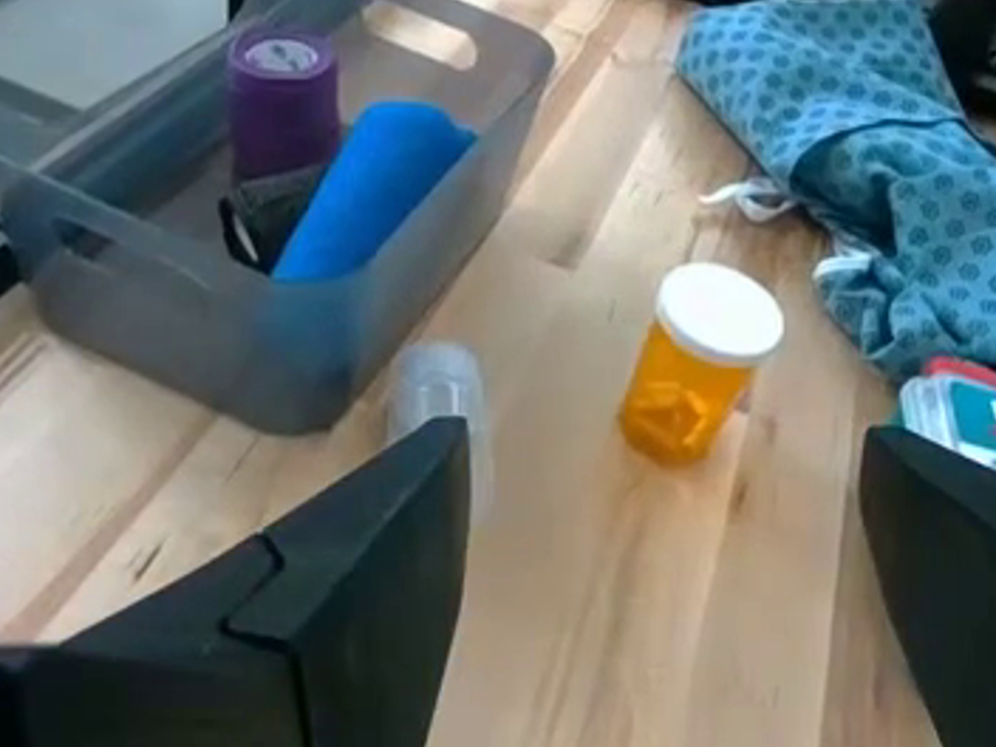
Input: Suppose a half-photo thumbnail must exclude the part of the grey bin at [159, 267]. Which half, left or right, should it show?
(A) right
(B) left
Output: A
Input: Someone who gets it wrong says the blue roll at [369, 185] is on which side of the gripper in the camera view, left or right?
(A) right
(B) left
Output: A
